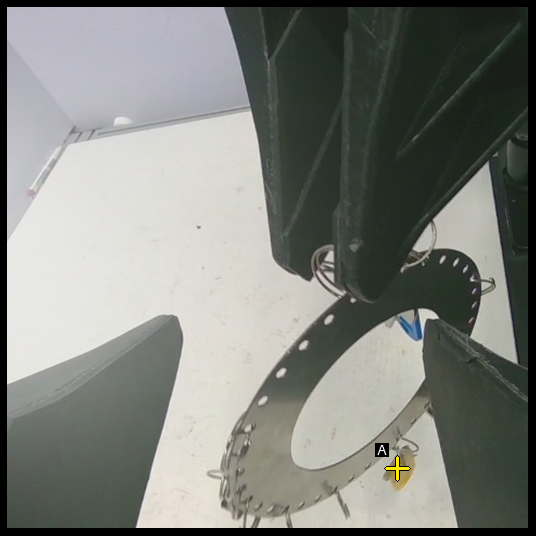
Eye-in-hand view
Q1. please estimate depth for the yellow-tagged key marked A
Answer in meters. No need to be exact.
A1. 0.36 m

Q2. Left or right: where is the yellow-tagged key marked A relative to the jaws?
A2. right

